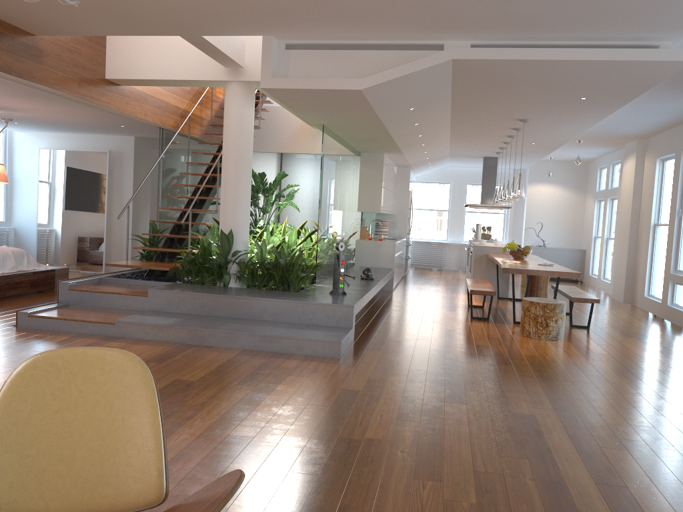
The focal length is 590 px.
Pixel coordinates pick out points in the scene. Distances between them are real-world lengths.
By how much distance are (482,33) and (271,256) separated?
3.27m

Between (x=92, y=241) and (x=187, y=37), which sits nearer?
(x=187, y=37)

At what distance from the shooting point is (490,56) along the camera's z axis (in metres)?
4.74

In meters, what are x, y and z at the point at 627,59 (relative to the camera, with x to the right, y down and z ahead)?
(2.21, -1.52, 4.57)

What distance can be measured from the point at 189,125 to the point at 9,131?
405 cm

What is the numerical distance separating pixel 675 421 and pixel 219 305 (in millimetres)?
3946

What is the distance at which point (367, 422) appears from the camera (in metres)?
3.51

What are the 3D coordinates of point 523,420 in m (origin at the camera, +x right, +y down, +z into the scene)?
(1.14, 1.03, 3.69)

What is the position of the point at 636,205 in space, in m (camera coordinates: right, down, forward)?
(4.84, -0.84, 9.71)

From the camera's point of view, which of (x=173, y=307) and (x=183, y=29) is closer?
(x=183, y=29)

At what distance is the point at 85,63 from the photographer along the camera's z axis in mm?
6163

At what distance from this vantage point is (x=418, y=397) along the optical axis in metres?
4.04

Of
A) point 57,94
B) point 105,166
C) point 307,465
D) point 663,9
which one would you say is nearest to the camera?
point 307,465

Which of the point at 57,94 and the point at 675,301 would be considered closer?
the point at 57,94

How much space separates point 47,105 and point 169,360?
4.25m

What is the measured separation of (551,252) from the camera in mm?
13327

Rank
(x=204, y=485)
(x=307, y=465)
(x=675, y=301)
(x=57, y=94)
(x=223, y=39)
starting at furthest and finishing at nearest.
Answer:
1. (x=675, y=301)
2. (x=57, y=94)
3. (x=223, y=39)
4. (x=307, y=465)
5. (x=204, y=485)

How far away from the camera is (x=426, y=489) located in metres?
2.67

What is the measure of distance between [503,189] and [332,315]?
5.06 metres

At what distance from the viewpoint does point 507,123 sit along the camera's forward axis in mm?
7756

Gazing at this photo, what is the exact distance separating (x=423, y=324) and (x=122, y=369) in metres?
5.23

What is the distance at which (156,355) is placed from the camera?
478 centimetres

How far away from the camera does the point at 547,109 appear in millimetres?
6639
